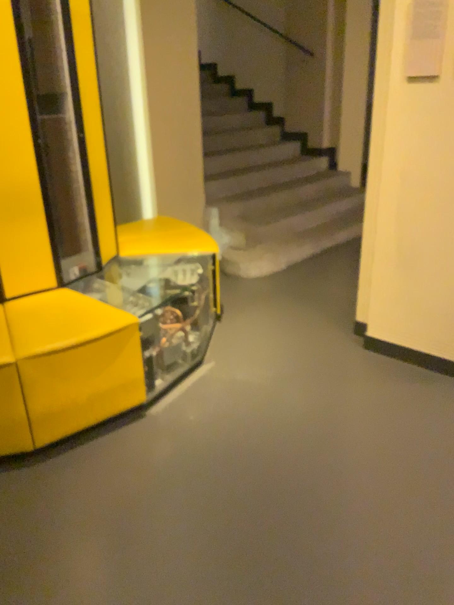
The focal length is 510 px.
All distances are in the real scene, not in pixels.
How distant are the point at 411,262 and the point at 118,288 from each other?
58.3 inches

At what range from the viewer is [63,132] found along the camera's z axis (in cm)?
240

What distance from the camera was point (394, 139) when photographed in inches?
94.0

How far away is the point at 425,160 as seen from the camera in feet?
7.62

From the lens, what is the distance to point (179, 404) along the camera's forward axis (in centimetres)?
244

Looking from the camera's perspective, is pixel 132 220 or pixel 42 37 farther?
pixel 132 220

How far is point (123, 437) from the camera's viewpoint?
2217mm

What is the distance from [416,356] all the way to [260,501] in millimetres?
1260

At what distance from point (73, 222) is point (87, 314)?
0.60 metres

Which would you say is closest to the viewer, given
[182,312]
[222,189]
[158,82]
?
[182,312]

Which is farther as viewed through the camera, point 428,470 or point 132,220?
point 132,220

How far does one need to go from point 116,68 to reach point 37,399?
8.57 feet

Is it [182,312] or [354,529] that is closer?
[354,529]

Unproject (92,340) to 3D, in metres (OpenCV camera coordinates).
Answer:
(-0.53, 0.18, 2.03)

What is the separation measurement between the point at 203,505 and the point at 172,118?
9.67ft

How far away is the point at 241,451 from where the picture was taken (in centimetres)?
211

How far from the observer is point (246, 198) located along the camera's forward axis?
189 inches

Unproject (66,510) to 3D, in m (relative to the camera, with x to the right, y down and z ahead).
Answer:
(-0.57, 0.77, 1.82)

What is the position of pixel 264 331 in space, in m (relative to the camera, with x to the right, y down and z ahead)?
(0.24, 0.21, 3.12)

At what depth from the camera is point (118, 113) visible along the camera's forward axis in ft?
12.3

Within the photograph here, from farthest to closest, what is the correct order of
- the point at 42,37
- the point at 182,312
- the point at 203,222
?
the point at 203,222 > the point at 182,312 > the point at 42,37

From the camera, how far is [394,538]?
1.68m

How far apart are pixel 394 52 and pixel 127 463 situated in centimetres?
212
